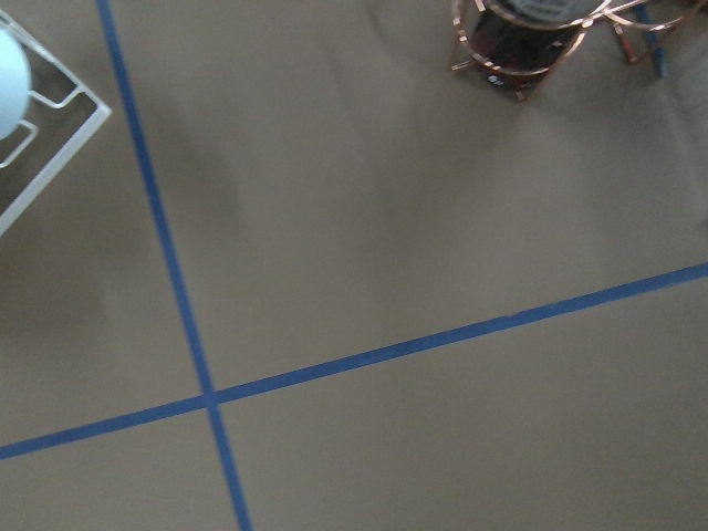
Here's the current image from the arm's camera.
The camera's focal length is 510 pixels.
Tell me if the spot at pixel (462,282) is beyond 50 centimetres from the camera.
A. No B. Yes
A. No
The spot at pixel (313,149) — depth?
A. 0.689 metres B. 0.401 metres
B. 0.401 metres
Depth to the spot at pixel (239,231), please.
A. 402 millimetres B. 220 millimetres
A. 402 millimetres
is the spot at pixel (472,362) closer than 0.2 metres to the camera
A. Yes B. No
B. No
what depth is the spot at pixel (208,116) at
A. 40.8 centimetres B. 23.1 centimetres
A. 40.8 centimetres
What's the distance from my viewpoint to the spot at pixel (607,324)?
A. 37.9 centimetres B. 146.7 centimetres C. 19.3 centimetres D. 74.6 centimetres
A. 37.9 centimetres
